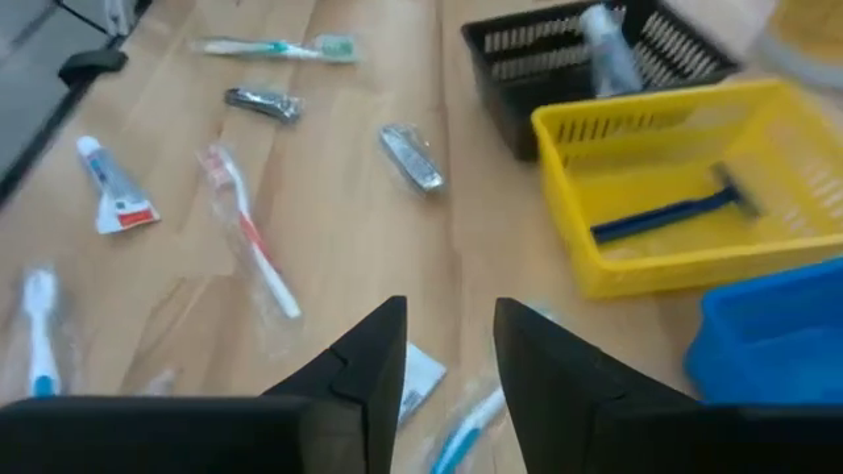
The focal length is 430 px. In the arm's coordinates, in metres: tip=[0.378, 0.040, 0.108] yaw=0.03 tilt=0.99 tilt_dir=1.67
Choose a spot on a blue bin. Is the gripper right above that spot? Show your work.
Blue bin: pixel (765, 353)
Going straight down, the gripper lands at: (463, 426)
Error right in the picture ≈ 0.155 m
Error up in the picture ≈ 0.032 m
Picture right, in the arm's axes = (cos(yaw), sin(yaw)) = (cos(0.03), sin(0.03)) = (1.000, 0.030)
Picture up, in the arm's axes = (-sin(yaw), cos(yaw)) = (-0.030, 1.000)
Move = error right × picture right + error up × picture up = 0.155 × (1.000, 0.030) + 0.032 × (-0.030, 1.000) = (0.154, 0.037) m
Target = tip + move = (0.378, 0.040) + (0.154, 0.037) = (0.532, 0.077) m
Length of the move = √(0.154² + 0.037²) = 0.158 m
Lined up (within 0.02 m)? 0.158 ≥ 0.02, so no
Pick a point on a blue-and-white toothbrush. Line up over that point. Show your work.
Blue-and-white toothbrush: pixel (42, 281)
Going straight down, the gripper lands at: (463, 426)
Error right in the picture ≈ -0.248 m
Error up in the picture ≈ 0.079 m
Picture right, in the arm's axes = (cos(yaw), sin(yaw)) = (cos(0.03), sin(0.03)) = (1.000, 0.030)
Picture up, in the arm's axes = (-sin(yaw), cos(yaw)) = (-0.030, 1.000)
Move = error right × picture right + error up × picture up = -0.248 × (1.000, 0.030) + 0.079 × (-0.030, 1.000) = (-0.250, 0.072) m
Target = tip + move = (0.378, 0.040) + (-0.250, 0.072) = (0.128, 0.112) m
Length of the move = √((-0.250)² + 0.072²) = 0.260 m
Lined up before moving (within 0.02 m)? 0.260 ≥ 0.02, so no
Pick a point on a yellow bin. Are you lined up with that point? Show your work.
Yellow bin: pixel (630, 149)
Going straight down, the gripper lands at: (463, 426)
Error right in the picture ≈ 0.117 m
Error up in the picture ≈ 0.162 m
Picture right, in the arm's axes = (cos(yaw), sin(yaw)) = (cos(0.03), sin(0.03)) = (1.000, 0.030)
Picture up, in the arm's axes = (-sin(yaw), cos(yaw)) = (-0.030, 1.000)
Move = error right × picture right + error up × picture up = 0.117 × (1.000, 0.030) + 0.162 × (-0.030, 1.000) = (0.112, 0.166) m
Target = tip + move = (0.378, 0.040) + (0.112, 0.166) = (0.490, 0.206) m
Length of the move = √(0.112² + 0.166²) = 0.200 m
Lined up (within 0.02 m)? 0.200 ≥ 0.02, so no
